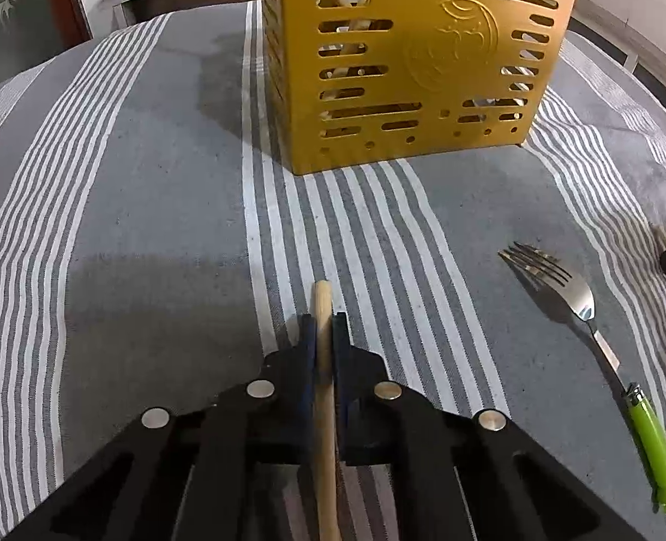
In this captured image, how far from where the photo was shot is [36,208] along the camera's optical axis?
14.2 centimetres

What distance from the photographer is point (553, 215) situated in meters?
0.154

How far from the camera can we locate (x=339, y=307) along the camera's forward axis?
0.422 ft

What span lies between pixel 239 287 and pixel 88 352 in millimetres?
73

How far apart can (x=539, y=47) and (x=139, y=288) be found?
0.224m

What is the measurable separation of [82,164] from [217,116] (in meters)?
0.093

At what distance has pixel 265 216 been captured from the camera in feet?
0.484

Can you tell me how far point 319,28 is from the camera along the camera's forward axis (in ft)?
0.332

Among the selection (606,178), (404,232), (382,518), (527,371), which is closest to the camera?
(382,518)

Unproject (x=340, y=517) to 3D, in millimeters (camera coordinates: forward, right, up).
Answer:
(92, 3, -84)

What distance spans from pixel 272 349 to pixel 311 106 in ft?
0.327

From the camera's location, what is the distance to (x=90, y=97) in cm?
19.4

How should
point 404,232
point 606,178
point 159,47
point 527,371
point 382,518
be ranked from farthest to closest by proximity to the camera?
point 159,47 > point 606,178 > point 404,232 > point 527,371 > point 382,518

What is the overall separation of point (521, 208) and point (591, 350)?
0.082 meters

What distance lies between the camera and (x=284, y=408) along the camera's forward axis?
0.073 metres

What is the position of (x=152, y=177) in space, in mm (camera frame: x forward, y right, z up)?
(155, -96, 48)

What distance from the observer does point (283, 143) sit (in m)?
0.169

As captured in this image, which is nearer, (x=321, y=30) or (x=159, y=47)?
(x=321, y=30)

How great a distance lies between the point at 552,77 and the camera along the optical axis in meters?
0.237

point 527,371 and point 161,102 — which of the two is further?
point 161,102

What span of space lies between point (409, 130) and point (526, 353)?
0.117 meters

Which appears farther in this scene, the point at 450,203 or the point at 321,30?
the point at 450,203

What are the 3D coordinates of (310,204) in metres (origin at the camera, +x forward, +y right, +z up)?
(0.152, -0.010, 0.030)
